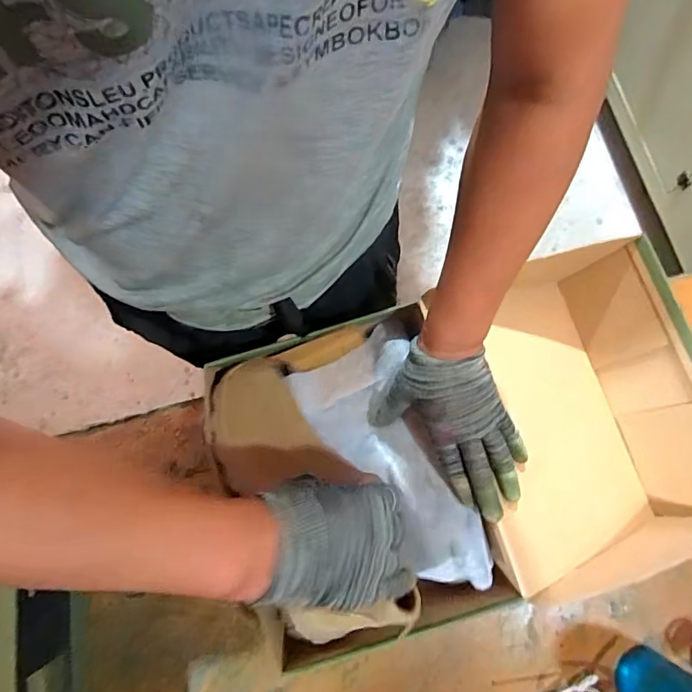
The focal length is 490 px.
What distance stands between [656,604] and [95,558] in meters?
0.639

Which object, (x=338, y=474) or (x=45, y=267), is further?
(x=45, y=267)

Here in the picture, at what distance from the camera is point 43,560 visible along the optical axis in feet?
0.847

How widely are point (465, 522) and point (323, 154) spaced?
0.388m

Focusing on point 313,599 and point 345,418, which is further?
point 345,418

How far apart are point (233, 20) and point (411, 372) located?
347 millimetres

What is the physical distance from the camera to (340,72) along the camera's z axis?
0.811ft

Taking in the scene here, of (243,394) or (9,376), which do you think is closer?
(243,394)

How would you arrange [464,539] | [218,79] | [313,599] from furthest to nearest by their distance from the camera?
[464,539]
[313,599]
[218,79]

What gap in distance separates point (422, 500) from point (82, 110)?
1.463 ft

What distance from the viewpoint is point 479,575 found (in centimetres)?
48.8

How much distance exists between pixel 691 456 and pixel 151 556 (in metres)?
0.578

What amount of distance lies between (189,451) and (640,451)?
567 mm

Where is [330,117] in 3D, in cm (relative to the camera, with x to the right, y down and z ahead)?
(-0.9, -12.4, 26.4)

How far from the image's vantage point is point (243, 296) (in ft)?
1.283

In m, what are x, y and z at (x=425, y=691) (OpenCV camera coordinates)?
(0.094, 0.406, 0.574)

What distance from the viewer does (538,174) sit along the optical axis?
36.3 cm

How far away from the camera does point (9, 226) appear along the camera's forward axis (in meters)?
1.452

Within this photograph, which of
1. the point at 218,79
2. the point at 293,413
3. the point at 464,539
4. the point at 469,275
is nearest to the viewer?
the point at 218,79

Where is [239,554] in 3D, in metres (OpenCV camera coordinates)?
(-0.069, 0.134, 0.314)

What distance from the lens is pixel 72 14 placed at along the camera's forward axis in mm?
177

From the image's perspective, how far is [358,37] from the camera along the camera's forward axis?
234mm

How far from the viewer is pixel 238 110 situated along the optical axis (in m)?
0.250
